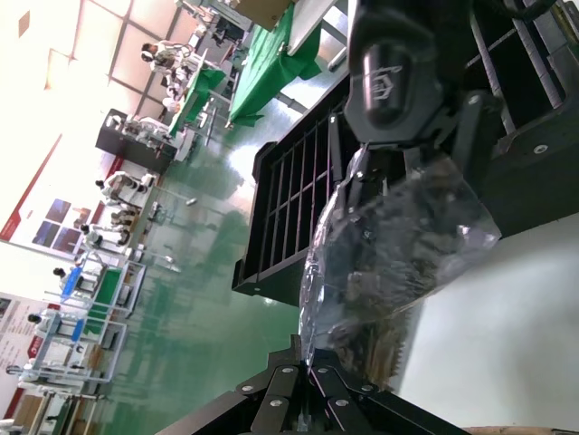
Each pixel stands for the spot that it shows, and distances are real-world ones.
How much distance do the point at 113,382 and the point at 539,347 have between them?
21.313 ft

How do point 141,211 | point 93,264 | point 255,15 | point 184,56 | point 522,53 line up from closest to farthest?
point 522,53, point 255,15, point 141,211, point 184,56, point 93,264

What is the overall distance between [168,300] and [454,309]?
15.340ft

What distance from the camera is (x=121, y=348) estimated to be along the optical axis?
6.042 metres

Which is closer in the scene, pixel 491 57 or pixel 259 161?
pixel 491 57

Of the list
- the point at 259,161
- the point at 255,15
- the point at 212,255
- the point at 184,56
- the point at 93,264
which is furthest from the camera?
the point at 93,264

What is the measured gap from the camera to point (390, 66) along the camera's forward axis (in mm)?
214

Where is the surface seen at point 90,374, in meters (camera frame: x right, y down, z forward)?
(-3.244, 2.623, 5.807)

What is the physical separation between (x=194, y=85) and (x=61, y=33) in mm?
3779

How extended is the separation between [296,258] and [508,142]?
0.313 m

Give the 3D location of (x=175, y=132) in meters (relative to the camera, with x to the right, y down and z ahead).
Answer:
(-1.863, -1.389, 5.937)

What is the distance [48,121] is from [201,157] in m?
3.702

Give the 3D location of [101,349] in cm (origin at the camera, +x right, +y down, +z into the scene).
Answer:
(-322.7, 232.1, 612.4)

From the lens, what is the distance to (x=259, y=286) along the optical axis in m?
0.622

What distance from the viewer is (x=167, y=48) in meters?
5.604

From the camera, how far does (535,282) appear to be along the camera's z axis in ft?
1.274

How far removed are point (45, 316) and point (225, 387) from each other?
4.767 m

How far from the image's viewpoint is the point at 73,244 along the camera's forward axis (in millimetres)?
6989

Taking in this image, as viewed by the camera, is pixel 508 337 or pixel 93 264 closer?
pixel 508 337

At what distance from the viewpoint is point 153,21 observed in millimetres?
6909

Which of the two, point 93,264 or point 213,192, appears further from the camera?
point 93,264

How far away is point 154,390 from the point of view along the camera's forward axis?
3812 millimetres

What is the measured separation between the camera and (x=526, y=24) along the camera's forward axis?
36.9 cm
